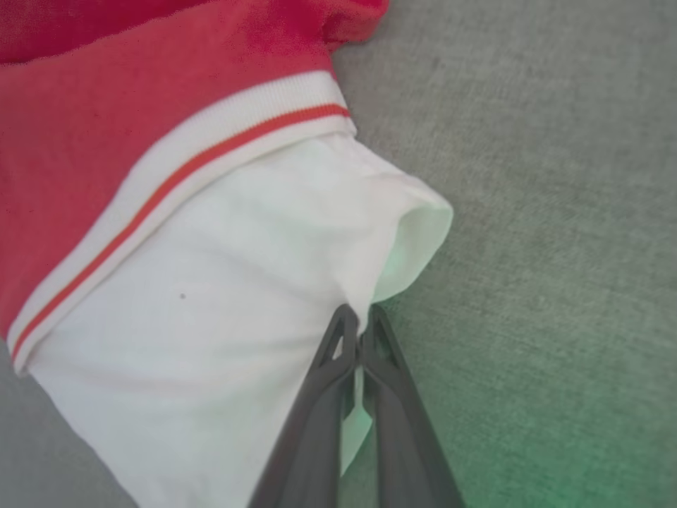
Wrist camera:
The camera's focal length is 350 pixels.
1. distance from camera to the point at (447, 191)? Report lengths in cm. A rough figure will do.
10 centimetres.
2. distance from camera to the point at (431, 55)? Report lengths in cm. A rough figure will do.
11 centimetres.
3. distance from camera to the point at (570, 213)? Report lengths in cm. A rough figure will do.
9 centimetres.
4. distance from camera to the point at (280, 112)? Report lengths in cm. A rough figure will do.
11 centimetres.
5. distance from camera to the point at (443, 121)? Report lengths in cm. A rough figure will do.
10 centimetres.
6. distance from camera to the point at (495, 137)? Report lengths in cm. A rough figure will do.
10 centimetres.
